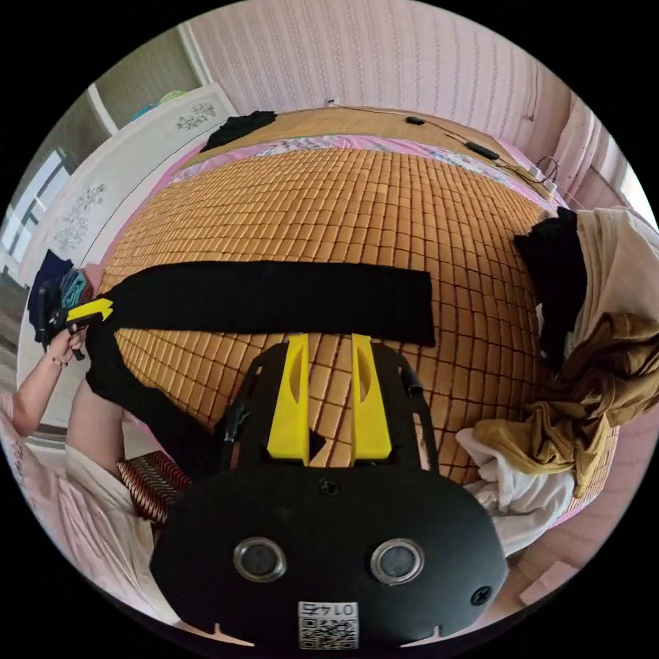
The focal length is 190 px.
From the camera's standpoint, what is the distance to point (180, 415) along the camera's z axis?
264 mm

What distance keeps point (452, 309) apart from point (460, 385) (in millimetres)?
117

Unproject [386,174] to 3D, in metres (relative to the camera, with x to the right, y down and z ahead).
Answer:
(0.163, -0.441, 0.402)

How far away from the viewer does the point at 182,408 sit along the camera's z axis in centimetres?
27.2

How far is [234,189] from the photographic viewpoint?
0.471m

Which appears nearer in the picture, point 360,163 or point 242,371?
point 242,371

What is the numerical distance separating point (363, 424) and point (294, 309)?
0.246m

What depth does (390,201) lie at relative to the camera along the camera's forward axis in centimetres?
35.8

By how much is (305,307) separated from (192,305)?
237 mm

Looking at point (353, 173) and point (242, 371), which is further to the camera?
point (353, 173)

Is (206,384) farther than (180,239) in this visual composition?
No

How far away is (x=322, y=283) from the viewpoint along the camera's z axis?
0.987 ft

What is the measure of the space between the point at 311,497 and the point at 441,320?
0.289 m

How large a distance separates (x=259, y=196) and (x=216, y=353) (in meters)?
0.434

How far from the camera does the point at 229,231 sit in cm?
39.4

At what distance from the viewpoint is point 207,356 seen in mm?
295

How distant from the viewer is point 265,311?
29.9 centimetres

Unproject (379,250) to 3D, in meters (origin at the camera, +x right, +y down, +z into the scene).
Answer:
(0.093, -0.153, 0.317)

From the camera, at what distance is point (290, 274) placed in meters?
0.315

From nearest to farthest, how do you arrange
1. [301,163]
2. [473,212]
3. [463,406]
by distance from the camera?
[463,406], [473,212], [301,163]

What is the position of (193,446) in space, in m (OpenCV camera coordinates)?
(-0.222, 0.181, 0.245)

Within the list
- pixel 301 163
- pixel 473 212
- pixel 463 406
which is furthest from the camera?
pixel 301 163

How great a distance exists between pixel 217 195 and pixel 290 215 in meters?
0.360
